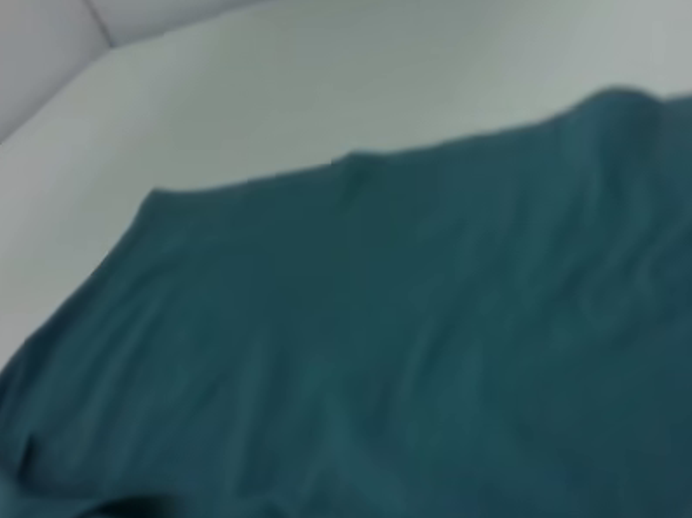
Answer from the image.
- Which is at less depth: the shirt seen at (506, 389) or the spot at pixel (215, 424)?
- The shirt seen at (506, 389).
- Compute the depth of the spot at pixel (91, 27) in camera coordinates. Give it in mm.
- Roughly 1216 millimetres.
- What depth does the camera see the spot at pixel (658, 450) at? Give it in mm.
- Roughly 367 millimetres.
